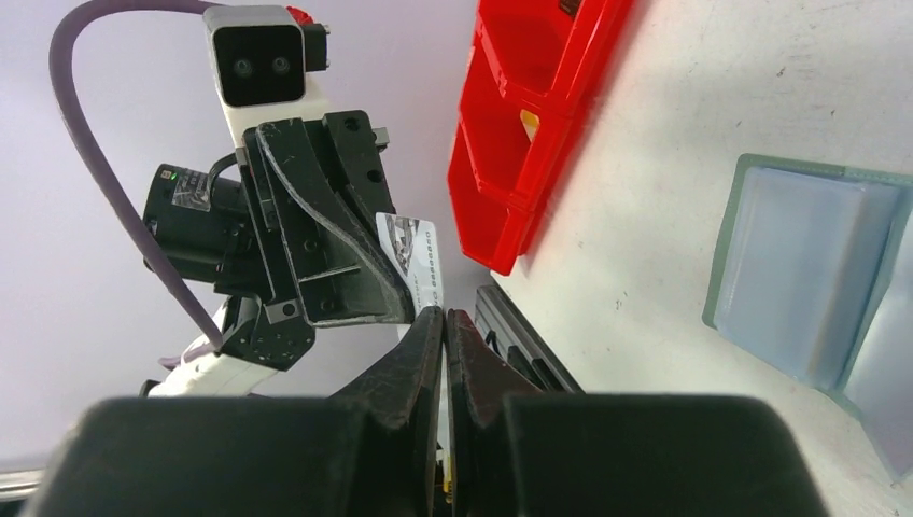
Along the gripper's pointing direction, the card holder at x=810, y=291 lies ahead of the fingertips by 4.3cm.
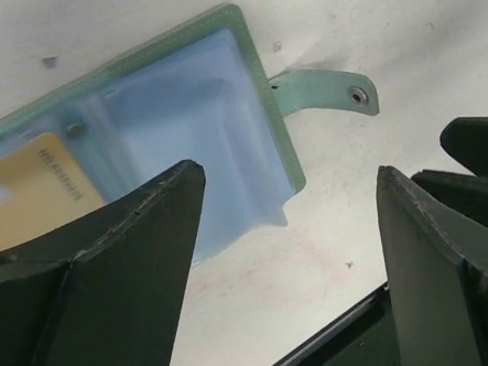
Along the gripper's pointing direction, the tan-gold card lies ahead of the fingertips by 0.7cm.
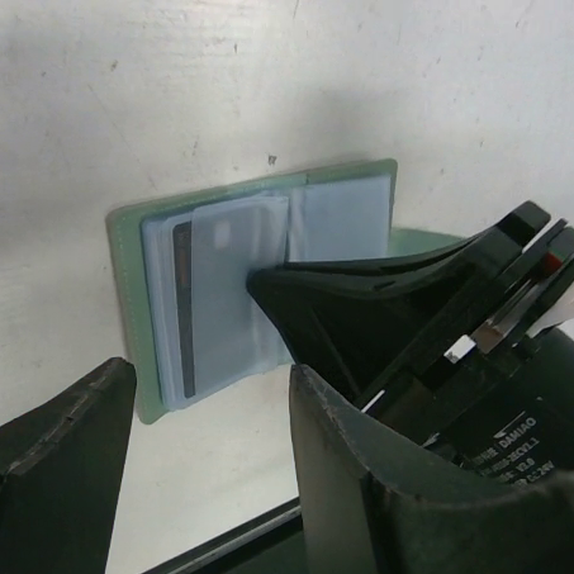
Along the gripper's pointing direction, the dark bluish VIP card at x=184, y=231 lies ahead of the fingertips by 9.8cm.
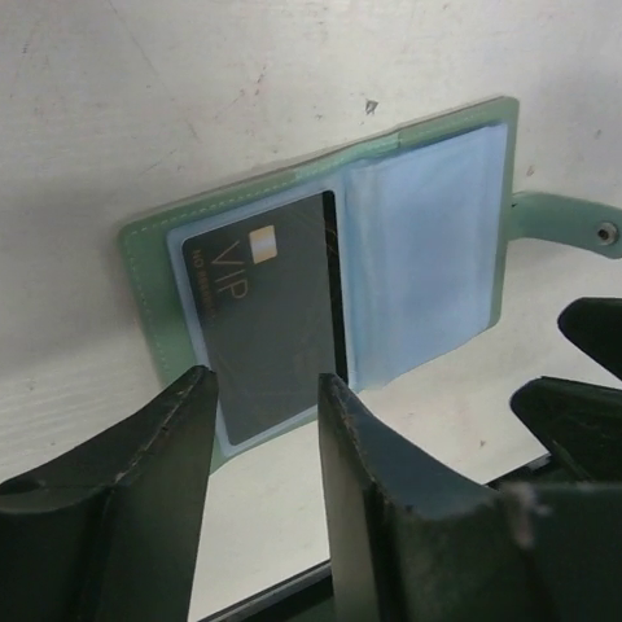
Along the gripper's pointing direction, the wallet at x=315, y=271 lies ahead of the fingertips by 5.6cm.
